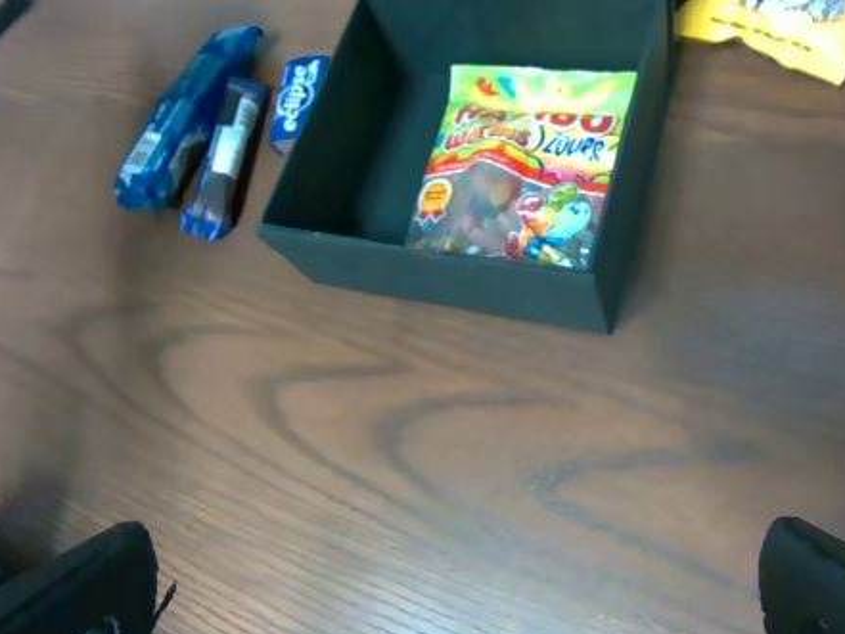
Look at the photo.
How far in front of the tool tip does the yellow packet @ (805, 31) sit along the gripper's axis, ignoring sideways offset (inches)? 12.7 in
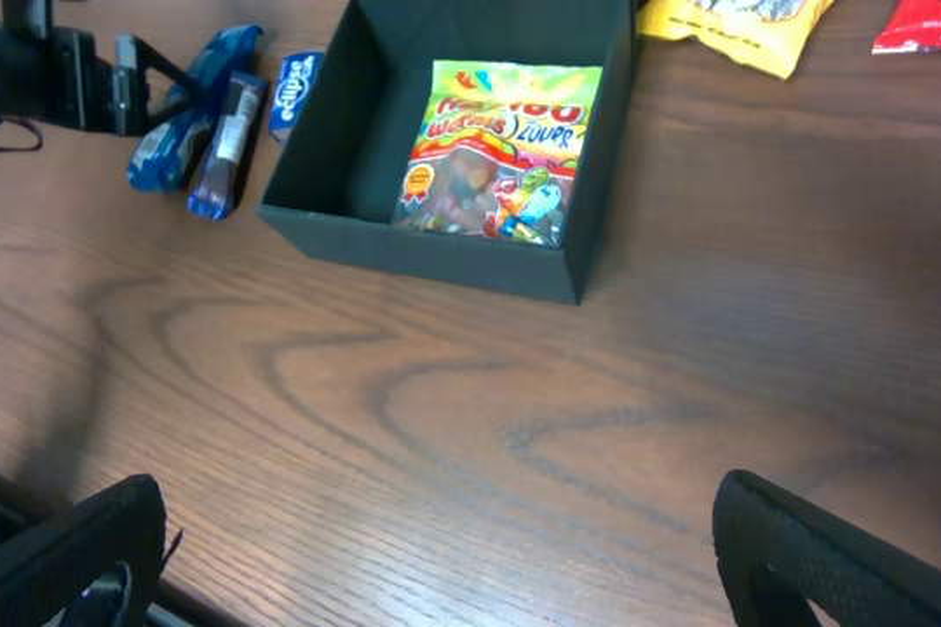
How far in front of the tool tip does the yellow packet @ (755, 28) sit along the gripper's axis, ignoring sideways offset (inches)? 12.7 in
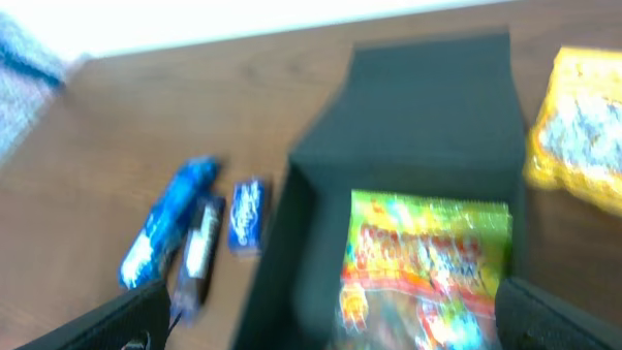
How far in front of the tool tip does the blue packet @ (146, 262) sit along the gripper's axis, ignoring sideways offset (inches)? 8.8 in
